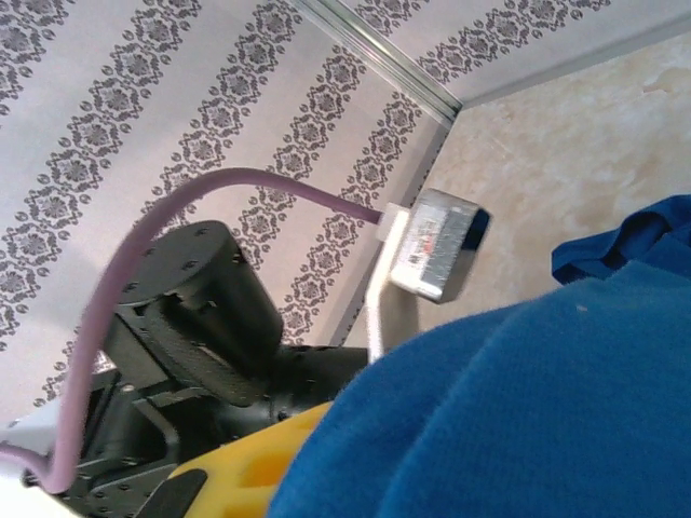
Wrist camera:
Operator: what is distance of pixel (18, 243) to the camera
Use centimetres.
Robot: 58.7
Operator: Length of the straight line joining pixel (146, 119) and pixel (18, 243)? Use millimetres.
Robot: 250
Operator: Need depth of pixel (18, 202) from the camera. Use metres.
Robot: 0.582
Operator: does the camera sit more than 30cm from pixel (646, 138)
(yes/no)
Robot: Yes
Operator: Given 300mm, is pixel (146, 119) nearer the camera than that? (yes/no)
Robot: No
